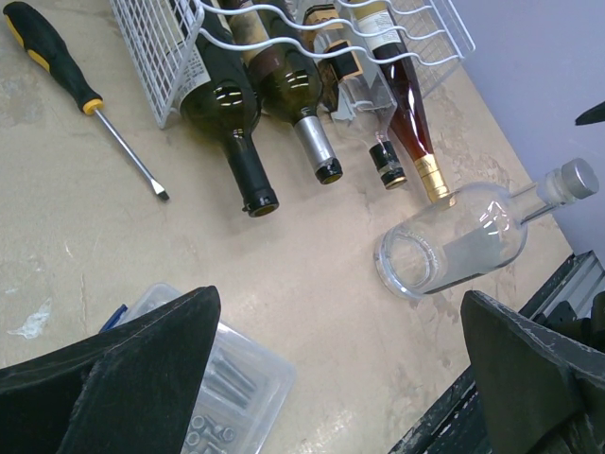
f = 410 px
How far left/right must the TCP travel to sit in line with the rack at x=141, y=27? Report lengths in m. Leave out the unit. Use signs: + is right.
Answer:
-0.196
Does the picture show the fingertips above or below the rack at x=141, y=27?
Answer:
below
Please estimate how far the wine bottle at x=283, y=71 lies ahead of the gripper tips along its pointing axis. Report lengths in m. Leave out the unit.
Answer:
0.327
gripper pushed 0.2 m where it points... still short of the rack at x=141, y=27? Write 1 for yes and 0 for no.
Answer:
1
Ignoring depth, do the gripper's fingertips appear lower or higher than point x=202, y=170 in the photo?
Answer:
lower
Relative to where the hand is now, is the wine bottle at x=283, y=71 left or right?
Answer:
left
